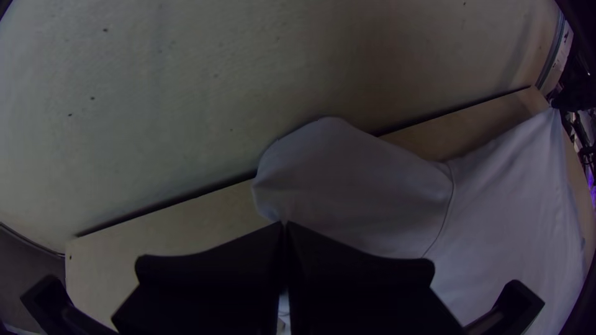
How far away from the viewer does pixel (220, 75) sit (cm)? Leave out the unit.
12.8
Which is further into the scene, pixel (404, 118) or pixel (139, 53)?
pixel (404, 118)
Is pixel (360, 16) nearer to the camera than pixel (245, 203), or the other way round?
pixel (360, 16)
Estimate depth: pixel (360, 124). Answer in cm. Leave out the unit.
21.6
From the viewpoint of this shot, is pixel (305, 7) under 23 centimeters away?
Yep
